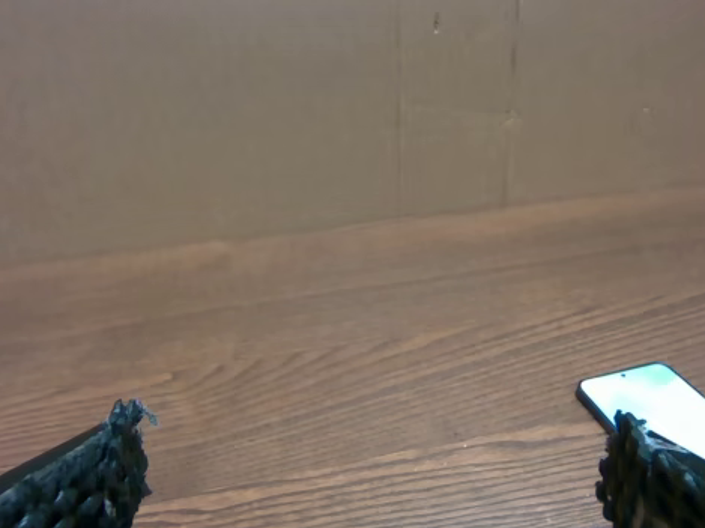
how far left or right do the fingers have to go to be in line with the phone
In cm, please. right 18.4
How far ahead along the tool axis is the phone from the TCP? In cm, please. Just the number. 19.7
